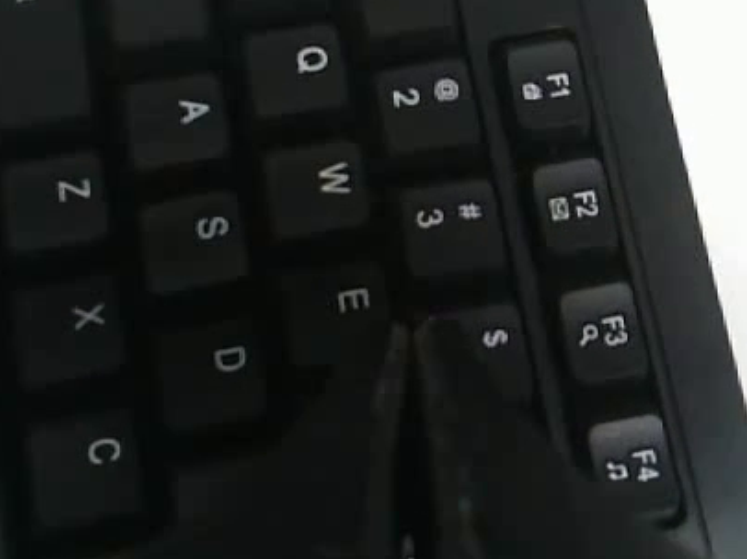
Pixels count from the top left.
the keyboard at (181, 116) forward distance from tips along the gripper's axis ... 0.030 m
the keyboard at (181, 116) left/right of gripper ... left
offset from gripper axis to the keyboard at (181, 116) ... 0.034 m to the left; 0.035 m up
